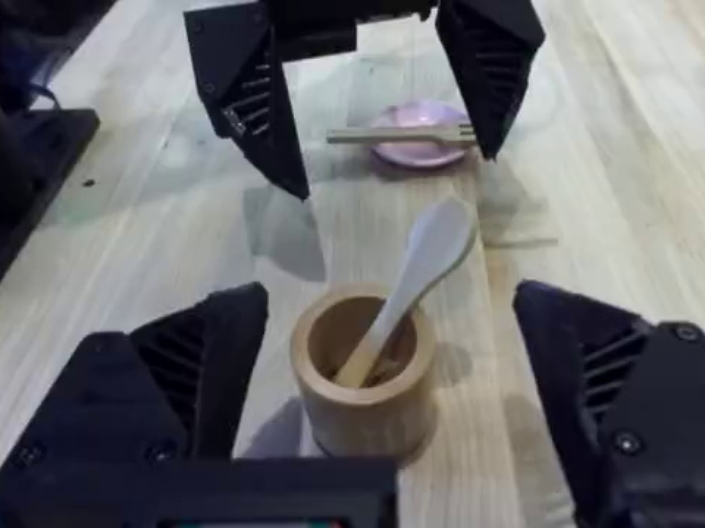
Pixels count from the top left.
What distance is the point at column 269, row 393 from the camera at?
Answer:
The camera is 26.7 cm from the point at column 269, row 393.
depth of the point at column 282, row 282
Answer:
Estimated at 31.4 cm.
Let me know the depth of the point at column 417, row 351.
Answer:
The camera is 21.0 cm from the point at column 417, row 351.
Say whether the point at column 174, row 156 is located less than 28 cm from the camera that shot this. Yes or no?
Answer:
No
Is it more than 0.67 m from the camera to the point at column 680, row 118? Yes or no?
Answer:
No
